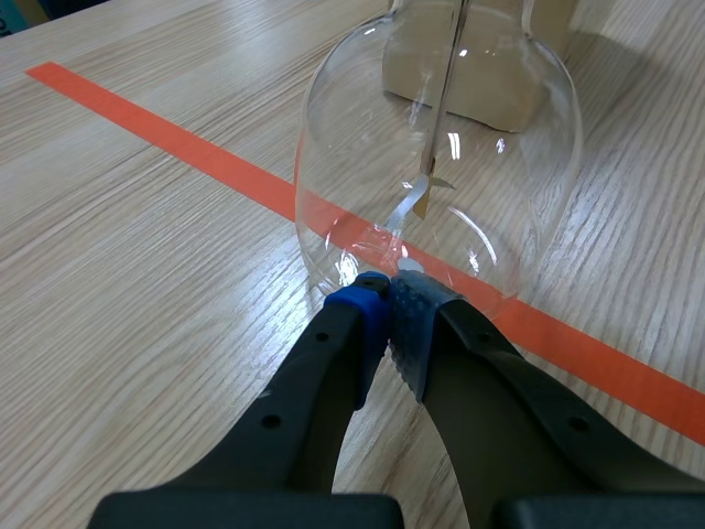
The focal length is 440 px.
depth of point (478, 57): 23 centimetres
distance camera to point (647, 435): 14 centimetres
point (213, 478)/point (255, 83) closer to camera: point (213, 478)
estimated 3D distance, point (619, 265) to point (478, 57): 13 centimetres
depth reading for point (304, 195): 21 centimetres
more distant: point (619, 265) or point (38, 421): point (619, 265)
